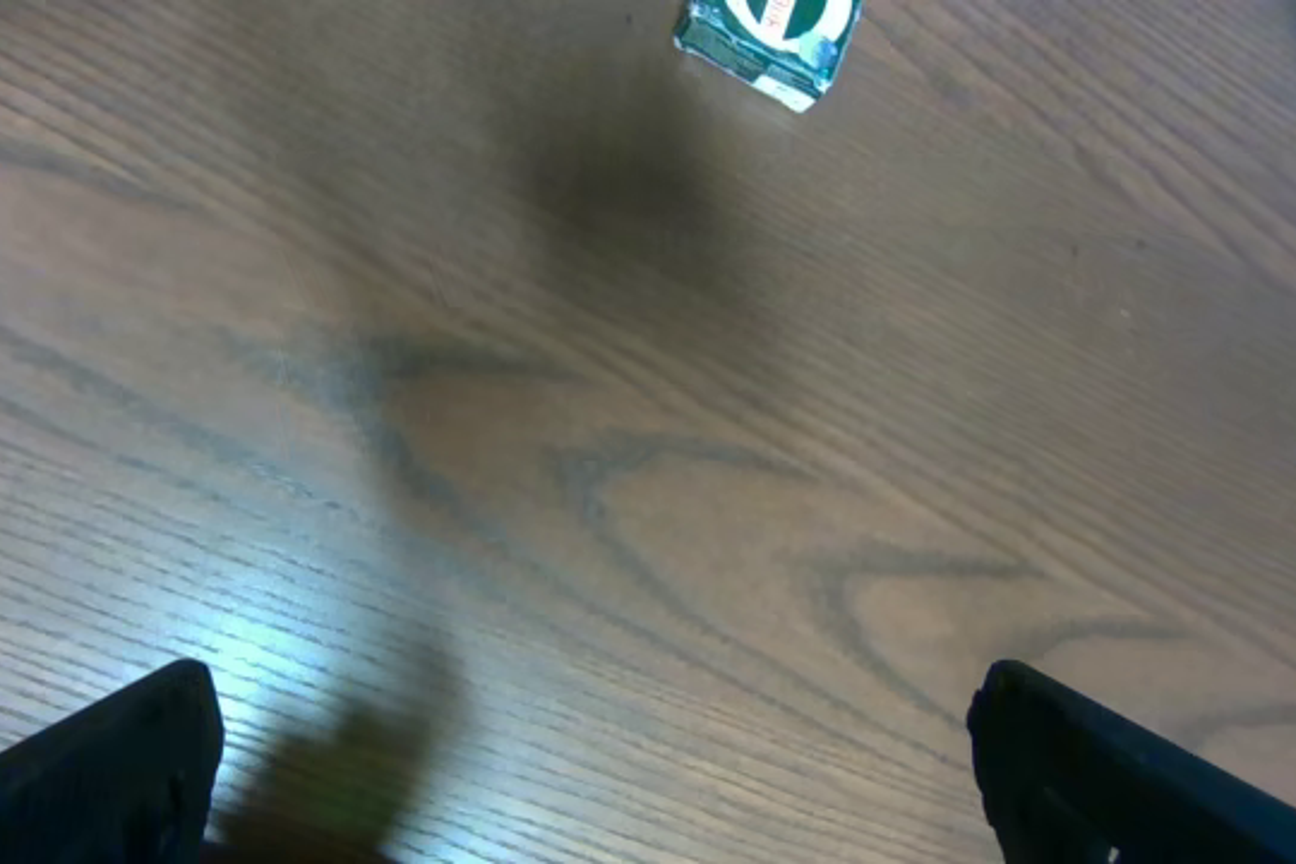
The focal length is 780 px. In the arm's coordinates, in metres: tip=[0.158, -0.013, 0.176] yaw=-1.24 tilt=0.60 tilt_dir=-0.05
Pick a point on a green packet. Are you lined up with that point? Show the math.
Green packet: at (771, 39)
Where the gripper would land if lowered vertically: (453, 576)
Gap right in the picture ≈ 0.109 m
Gap up in the picture ≈ 0.200 m
Picture right, in the arm's axes = (cos(yaw), sin(yaw)) = (cos(-1.24), sin(-1.24)) = (0.325, -0.946)
Picture up, in the arm's axes = (-sin(yaw), cos(yaw)) = (0.946, 0.325)
Move = gap right × picture right + gap up × picture up = 0.109 × (0.325, -0.946) + 0.200 × (0.946, 0.325) = (0.225, -0.038) m
Target = tip + move = (0.158, -0.013) + (0.225, -0.038) = (0.383, -0.051) m
Distance to move = √(0.225² + (-0.038)²) = 0.228 m
Lined up (within 0.02 m)? 0.228 ≥ 0.02, so no
